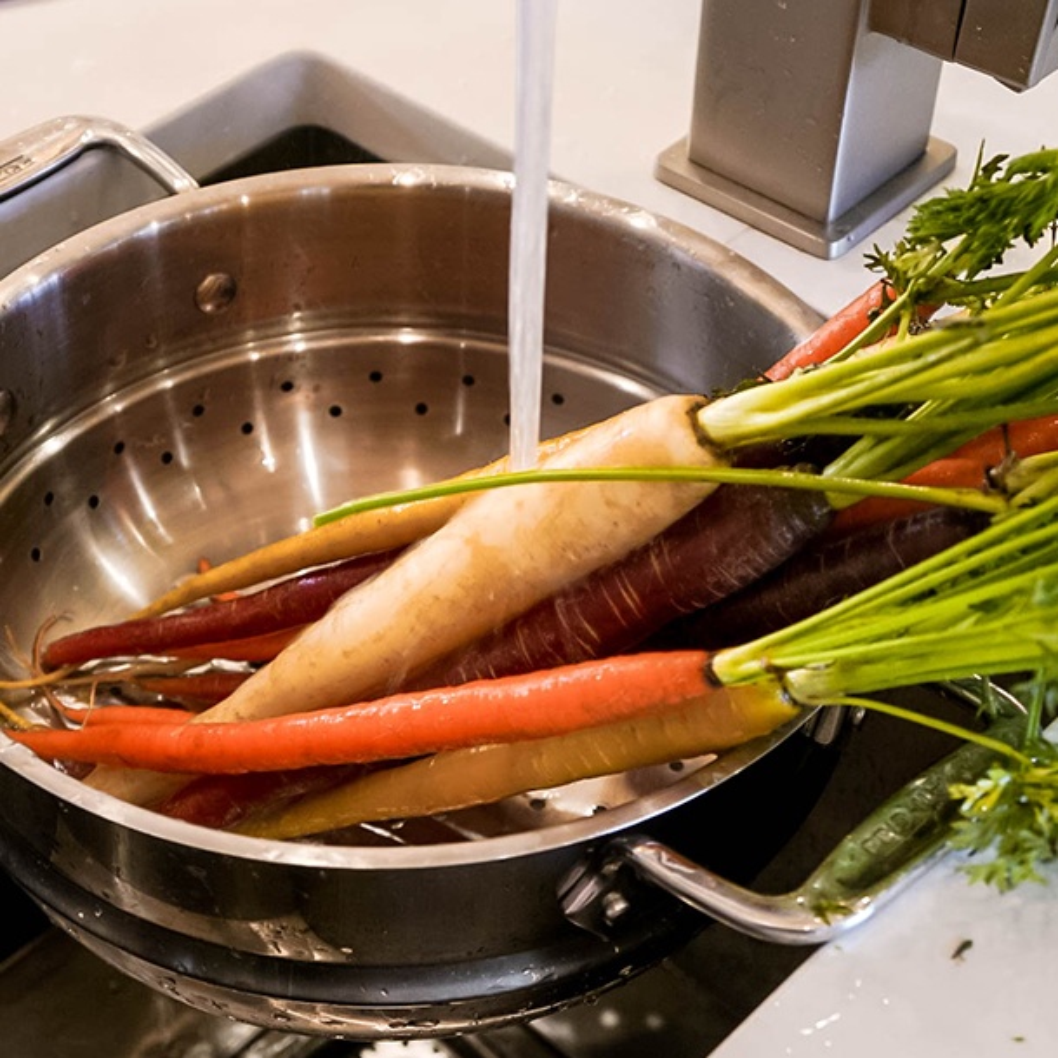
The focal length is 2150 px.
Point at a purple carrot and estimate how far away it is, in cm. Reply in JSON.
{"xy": [650, 586], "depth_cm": 56.5}
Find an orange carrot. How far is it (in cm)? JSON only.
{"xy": [395, 723], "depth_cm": 56.4}
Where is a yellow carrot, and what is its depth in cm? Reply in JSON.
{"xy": [535, 761], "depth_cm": 57.5}
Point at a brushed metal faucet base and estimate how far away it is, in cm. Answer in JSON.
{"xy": [801, 223], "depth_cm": 74.0}
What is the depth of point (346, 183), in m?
0.704
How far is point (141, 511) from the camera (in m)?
0.726
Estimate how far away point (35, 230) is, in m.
0.754
